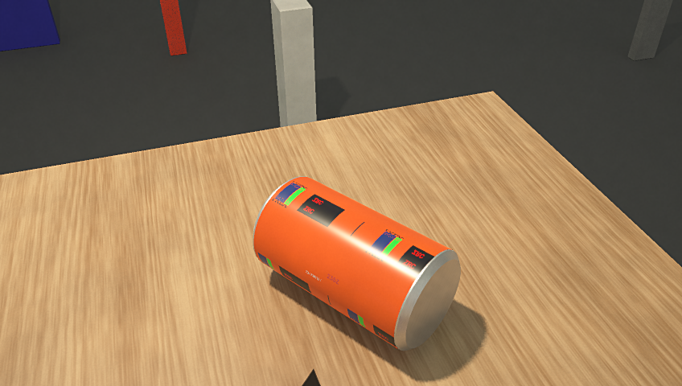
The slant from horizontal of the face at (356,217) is 4 deg.
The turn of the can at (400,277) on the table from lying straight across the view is 40 deg.
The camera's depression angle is 38 deg.
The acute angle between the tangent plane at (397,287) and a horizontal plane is 42 deg.
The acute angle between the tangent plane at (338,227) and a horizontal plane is 18 deg.
